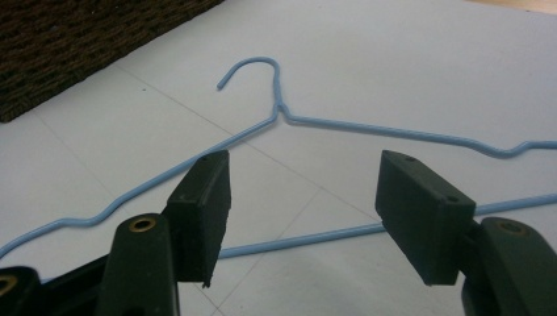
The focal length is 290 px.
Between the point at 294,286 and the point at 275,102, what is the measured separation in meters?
0.150

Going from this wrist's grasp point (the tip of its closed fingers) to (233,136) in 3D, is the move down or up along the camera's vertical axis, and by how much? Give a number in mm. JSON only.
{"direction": "up", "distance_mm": 23}

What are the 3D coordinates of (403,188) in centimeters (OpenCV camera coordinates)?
(3.8, 0.9, 8.5)

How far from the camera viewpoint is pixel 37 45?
10.40 inches

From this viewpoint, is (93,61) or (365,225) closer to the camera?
(365,225)

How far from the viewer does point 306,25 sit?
325mm

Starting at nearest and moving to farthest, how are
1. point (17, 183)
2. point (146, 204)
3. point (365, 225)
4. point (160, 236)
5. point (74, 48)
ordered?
point (160, 236)
point (365, 225)
point (146, 204)
point (17, 183)
point (74, 48)

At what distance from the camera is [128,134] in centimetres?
24.1

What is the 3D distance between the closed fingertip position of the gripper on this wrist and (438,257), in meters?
0.055

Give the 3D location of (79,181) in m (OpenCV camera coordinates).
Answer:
(-0.150, 0.018, 0.215)

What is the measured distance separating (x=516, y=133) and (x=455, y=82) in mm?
63

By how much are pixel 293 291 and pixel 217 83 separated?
199 mm

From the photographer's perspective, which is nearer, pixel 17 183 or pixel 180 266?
pixel 180 266

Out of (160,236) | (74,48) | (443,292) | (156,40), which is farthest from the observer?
(156,40)

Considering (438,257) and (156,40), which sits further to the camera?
(156,40)

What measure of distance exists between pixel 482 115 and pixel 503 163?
0.149ft

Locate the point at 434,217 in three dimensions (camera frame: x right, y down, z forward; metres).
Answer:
(0.039, 0.015, 0.071)

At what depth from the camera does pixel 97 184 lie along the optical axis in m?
0.210

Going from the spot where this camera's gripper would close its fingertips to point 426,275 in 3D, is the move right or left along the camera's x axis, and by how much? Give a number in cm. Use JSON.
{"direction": "right", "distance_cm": 3.1}

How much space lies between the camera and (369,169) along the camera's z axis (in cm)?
19.2

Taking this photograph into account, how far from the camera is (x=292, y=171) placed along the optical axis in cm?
19.7

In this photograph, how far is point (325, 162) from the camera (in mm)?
199

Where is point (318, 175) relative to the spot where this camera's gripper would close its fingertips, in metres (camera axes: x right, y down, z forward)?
(0.018, 0.006, 0.080)

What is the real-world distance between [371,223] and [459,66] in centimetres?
17.7

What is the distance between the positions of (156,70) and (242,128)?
0.139 m

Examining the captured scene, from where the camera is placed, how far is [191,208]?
69 mm

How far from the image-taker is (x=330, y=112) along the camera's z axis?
0.755 feet
